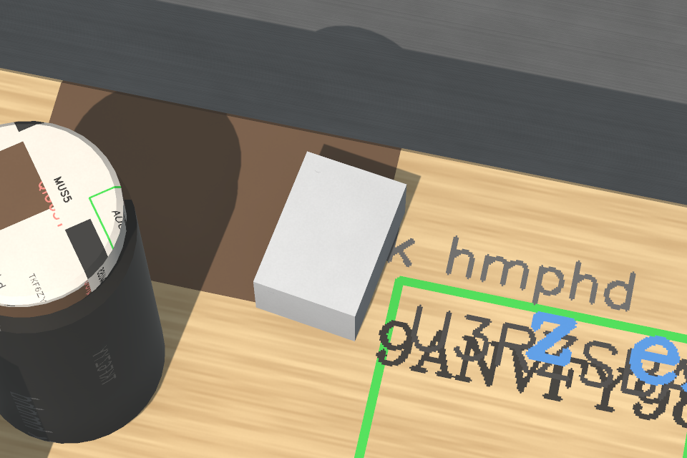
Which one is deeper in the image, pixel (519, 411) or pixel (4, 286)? pixel (519, 411)
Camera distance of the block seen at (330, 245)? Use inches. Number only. 31.8
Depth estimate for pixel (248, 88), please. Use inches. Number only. 55.6
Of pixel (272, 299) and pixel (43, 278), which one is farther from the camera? pixel (272, 299)
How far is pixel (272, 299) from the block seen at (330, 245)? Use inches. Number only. 1.2
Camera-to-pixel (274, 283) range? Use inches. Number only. 31.5
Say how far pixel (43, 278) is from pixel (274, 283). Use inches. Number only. 5.6
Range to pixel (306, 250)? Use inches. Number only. 31.7
